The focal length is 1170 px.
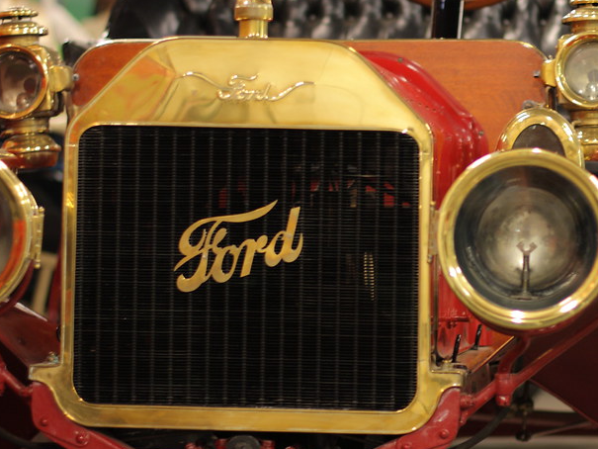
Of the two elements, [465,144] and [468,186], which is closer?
[468,186]

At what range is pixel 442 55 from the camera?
2309 mm

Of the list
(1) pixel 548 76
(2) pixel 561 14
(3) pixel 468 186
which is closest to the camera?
(3) pixel 468 186

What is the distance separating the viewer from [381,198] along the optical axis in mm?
1775

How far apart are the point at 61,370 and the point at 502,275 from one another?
0.71m

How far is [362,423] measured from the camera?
70.8 inches

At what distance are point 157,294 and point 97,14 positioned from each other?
5.94 metres

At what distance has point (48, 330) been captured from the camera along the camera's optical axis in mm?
2189

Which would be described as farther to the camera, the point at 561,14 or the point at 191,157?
the point at 561,14

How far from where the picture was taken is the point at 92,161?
72.5 inches

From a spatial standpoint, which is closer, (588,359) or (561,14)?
(588,359)

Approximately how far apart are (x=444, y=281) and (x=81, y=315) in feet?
1.96

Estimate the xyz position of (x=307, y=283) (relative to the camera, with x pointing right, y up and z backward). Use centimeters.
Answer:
(1, -9, -180)

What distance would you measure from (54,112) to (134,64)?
0.24m

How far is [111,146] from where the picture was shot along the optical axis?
1834 millimetres

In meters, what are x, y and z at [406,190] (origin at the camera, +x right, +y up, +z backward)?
(0.16, 0.05, -1.77)

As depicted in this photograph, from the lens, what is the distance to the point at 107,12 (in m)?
7.23

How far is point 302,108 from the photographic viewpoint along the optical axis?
179 centimetres

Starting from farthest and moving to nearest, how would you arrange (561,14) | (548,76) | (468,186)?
(561,14), (548,76), (468,186)

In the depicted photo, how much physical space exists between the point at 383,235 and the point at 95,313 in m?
0.47

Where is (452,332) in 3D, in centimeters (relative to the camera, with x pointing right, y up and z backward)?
(27, -19, -202)

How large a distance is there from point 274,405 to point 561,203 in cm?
55

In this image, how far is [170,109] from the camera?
182cm
